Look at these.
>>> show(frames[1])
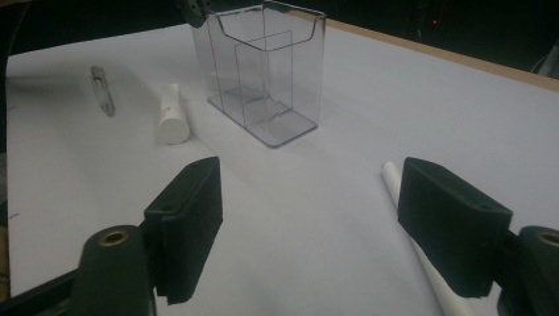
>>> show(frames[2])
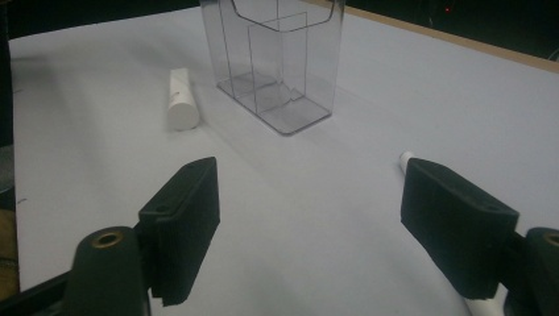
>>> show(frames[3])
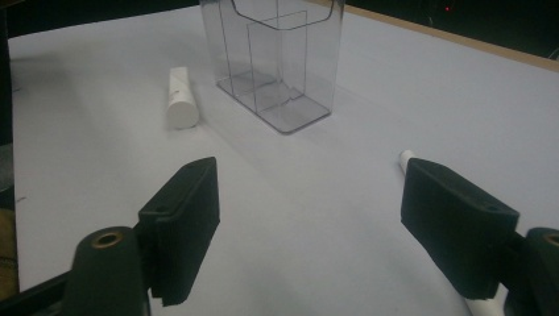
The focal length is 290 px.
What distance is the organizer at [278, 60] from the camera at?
Roughly 200mm.
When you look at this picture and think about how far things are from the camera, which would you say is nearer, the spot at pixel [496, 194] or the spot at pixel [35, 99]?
The spot at pixel [496, 194] is closer.
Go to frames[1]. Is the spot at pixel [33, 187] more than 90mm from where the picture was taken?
yes
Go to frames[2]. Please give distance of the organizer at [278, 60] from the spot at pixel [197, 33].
My estimate is 308mm.
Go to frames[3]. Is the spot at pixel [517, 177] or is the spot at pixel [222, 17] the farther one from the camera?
The spot at pixel [222, 17] is farther.
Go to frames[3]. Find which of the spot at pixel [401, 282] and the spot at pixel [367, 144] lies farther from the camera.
The spot at pixel [367, 144] is further away.
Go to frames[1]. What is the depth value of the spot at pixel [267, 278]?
Close to 161mm.
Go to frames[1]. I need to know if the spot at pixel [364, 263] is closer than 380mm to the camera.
yes
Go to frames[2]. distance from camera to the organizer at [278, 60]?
Depth: 200mm.
